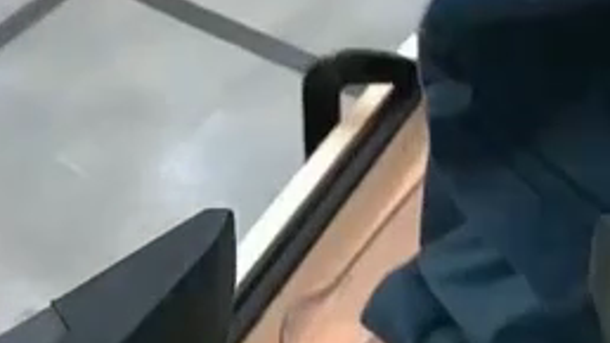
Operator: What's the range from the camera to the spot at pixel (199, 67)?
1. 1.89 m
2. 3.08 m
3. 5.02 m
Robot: 1
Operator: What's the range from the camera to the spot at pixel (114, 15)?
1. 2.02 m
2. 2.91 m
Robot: 1
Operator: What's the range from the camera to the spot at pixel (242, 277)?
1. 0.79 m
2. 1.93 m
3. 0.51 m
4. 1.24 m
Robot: 3
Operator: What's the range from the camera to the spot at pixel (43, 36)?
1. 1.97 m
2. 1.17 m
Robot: 1
